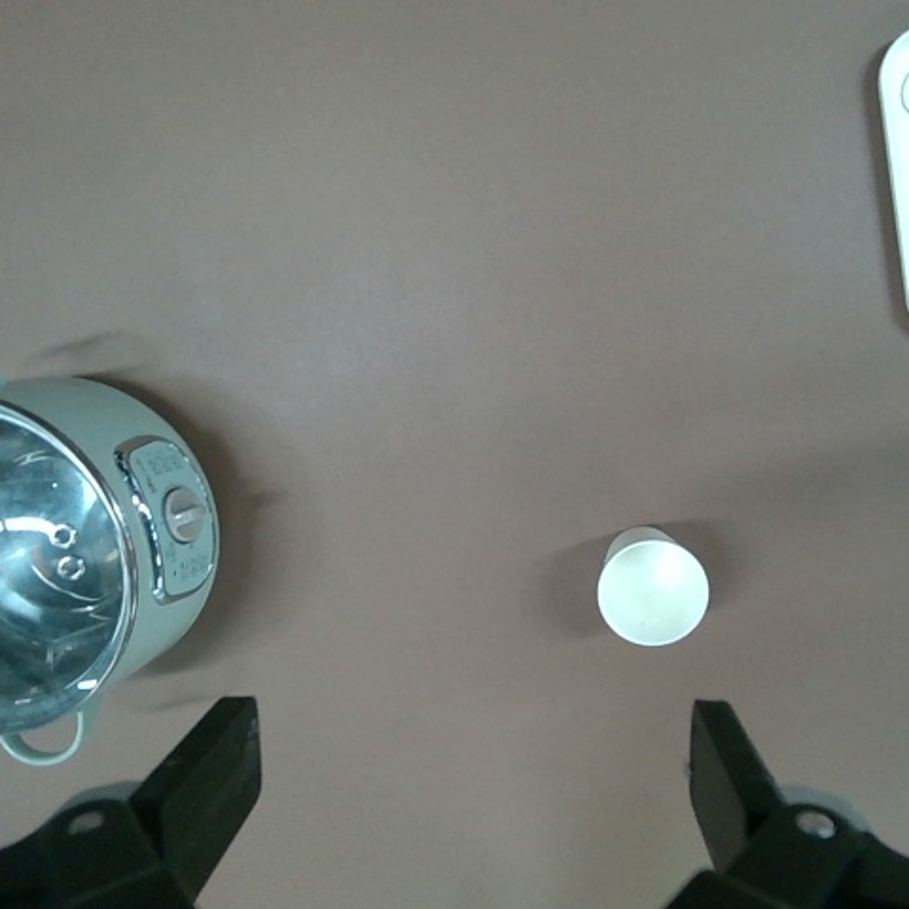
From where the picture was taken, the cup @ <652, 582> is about 51.4 cm away.
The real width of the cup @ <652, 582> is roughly 7.6 cm.
